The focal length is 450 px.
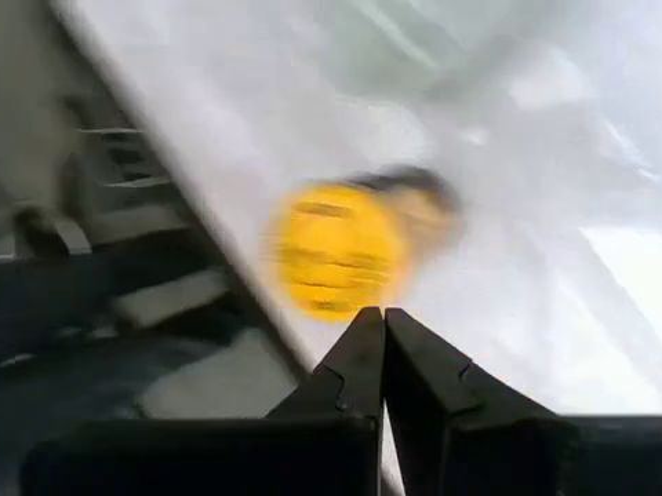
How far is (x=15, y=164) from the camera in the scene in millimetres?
1488

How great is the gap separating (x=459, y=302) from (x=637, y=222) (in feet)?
0.311

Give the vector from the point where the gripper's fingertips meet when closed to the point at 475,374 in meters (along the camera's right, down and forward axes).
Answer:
(0.008, 0.001, -0.039)

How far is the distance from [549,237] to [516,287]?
31 mm

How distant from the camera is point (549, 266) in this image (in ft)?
0.732

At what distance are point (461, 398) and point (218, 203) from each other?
267mm

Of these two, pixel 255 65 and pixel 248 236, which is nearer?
pixel 255 65

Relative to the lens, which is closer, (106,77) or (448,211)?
(448,211)

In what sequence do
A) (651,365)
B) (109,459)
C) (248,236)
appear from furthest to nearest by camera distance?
1. (248,236)
2. (651,365)
3. (109,459)

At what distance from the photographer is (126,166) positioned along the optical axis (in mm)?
286

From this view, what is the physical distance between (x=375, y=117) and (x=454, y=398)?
205 millimetres

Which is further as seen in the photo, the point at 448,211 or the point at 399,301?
the point at 399,301

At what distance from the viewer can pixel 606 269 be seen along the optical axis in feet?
0.695

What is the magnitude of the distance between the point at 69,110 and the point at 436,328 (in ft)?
0.922

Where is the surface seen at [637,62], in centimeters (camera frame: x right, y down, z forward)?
(13.3, -8.1, 18.7)

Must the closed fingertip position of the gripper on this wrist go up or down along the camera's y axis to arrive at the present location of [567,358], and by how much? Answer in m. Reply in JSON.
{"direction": "down", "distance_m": 0.040}

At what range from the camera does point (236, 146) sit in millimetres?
289

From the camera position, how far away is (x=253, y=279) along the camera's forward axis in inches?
12.17

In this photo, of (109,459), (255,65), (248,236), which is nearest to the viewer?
(109,459)

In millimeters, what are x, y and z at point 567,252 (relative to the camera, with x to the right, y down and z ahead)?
(118, 2, 218)

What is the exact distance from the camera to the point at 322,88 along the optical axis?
254mm

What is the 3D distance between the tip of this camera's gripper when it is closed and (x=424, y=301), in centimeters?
15.5

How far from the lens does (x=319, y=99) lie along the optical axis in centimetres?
25.7

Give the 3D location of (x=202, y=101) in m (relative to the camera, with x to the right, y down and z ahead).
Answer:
(-0.083, -0.095, 0.293)

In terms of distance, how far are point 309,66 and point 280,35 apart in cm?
2.6

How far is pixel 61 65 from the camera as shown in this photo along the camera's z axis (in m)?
0.341

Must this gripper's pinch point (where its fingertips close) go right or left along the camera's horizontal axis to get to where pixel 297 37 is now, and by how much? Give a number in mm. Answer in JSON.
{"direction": "left", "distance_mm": 34}
